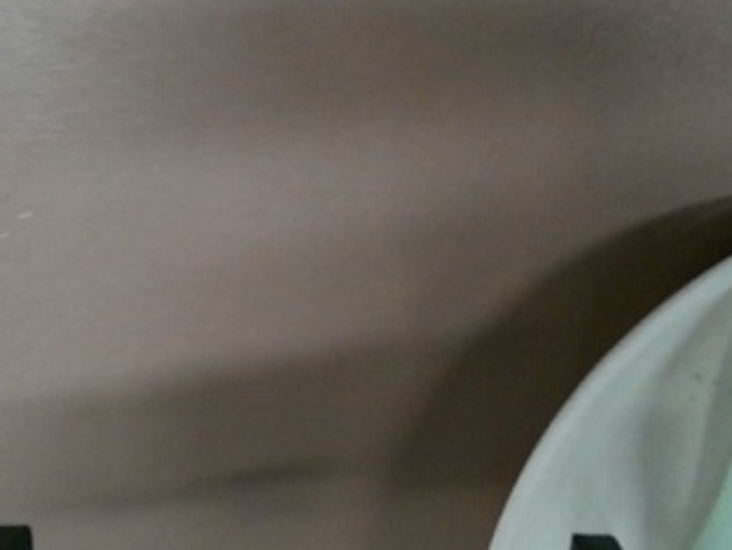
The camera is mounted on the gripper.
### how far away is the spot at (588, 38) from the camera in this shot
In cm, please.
18.3 centimeters

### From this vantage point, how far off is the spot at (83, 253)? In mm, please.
190 millimeters

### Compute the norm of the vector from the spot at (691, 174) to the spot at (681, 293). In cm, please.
2.7 centimeters

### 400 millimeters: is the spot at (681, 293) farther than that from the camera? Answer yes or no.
No

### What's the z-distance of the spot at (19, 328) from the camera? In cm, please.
19.4 centimeters

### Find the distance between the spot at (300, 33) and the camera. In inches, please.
7.1 inches

